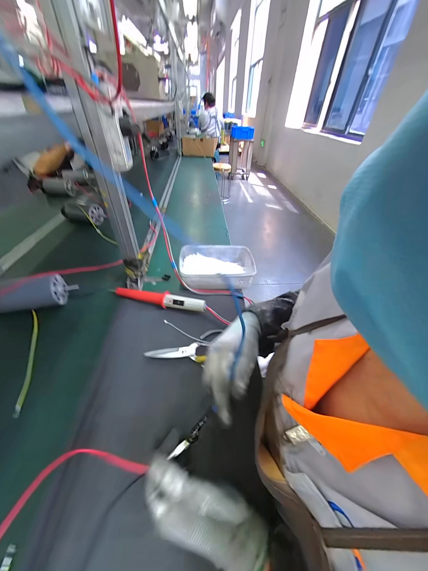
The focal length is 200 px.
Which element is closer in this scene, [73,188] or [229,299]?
[229,299]

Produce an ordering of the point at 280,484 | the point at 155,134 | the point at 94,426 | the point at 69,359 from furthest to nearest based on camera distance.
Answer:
1. the point at 155,134
2. the point at 69,359
3. the point at 94,426
4. the point at 280,484

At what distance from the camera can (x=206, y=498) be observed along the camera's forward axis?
0.222m

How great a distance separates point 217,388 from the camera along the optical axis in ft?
0.878

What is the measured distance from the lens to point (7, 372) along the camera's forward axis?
431 mm

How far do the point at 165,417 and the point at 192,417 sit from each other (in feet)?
0.154

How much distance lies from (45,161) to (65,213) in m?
0.437

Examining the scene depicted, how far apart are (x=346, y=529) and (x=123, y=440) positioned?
0.315 meters

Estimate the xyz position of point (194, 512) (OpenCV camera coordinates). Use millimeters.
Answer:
(-19, 233, 212)

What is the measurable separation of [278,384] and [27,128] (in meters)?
1.427

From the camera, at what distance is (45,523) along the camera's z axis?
0.874ft

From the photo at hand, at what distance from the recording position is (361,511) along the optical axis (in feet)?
0.460

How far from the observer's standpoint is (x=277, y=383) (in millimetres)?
255

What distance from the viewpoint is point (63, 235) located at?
0.892m

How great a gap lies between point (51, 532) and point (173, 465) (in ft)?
0.601

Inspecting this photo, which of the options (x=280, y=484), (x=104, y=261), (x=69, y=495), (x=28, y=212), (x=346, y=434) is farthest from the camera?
(x=28, y=212)

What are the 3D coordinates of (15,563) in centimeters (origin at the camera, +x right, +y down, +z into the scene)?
(-23.3, 32.7, 24.7)

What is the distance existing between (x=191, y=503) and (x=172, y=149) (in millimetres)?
2381

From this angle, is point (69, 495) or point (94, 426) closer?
point (69, 495)

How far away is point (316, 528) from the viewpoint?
0.156 metres

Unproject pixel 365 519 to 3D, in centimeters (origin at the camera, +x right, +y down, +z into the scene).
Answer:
(10.2, 15.7, 13.6)

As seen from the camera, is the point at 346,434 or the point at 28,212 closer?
the point at 346,434

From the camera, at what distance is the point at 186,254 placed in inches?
26.41
